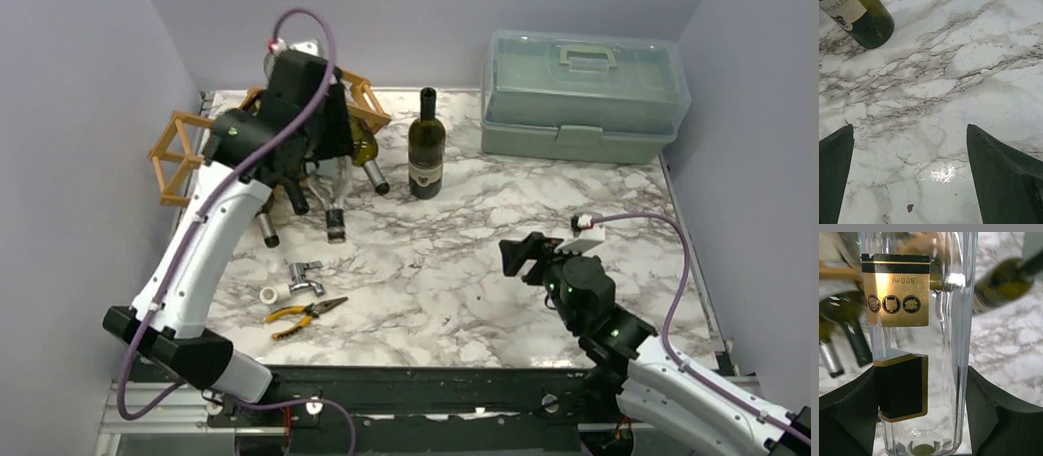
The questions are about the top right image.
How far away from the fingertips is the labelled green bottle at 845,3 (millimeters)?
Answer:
239 millimeters from the fingertips.
